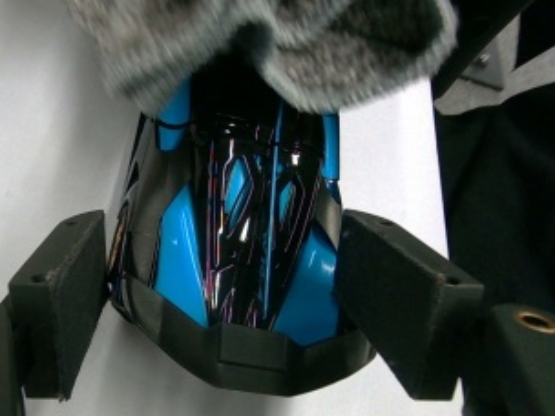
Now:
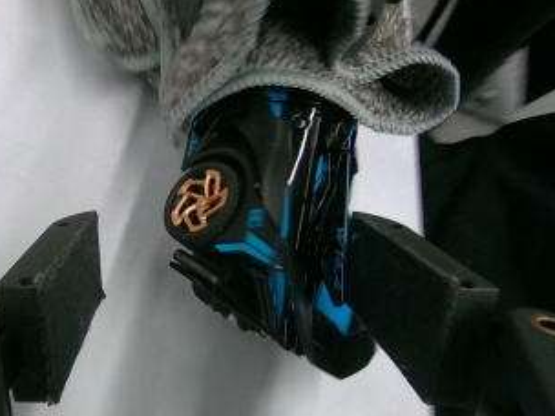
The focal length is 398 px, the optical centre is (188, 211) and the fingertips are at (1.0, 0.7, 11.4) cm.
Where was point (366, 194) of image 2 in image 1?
[372, 177]
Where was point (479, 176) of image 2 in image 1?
[490, 150]
